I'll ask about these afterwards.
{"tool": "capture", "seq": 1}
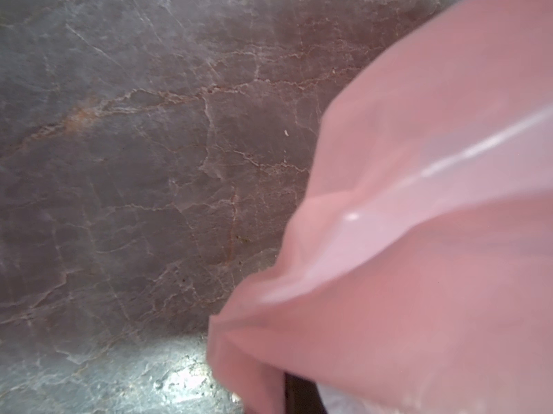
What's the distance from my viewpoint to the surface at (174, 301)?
12.9 cm.
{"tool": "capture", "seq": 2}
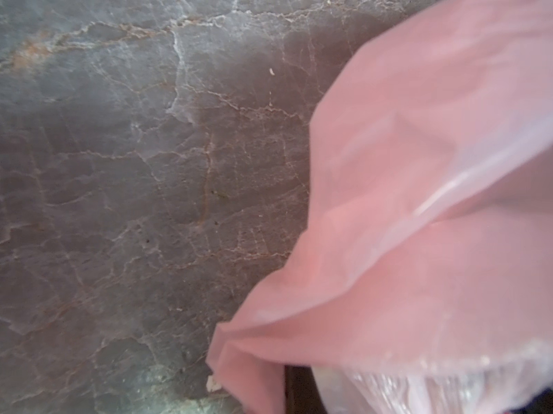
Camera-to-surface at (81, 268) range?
10.6 cm.
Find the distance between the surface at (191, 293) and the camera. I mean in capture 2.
11.1 cm.
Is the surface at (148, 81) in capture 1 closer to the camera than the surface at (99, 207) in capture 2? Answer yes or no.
No.
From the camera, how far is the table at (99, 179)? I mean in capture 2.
10.9 cm.
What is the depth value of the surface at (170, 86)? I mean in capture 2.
11.6 cm.
